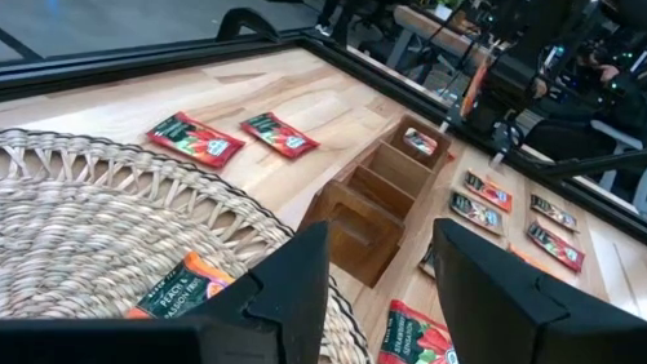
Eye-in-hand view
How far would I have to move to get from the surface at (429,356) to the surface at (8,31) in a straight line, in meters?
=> Approximately 2.538 meters.
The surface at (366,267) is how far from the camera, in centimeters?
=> Close to 34.1 centimeters.
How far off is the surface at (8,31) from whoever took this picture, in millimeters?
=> Close to 2070 millimeters.
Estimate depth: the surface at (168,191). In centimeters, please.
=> I'd say 33.3 centimeters.
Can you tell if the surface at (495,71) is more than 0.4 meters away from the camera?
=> yes
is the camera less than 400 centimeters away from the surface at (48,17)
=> yes
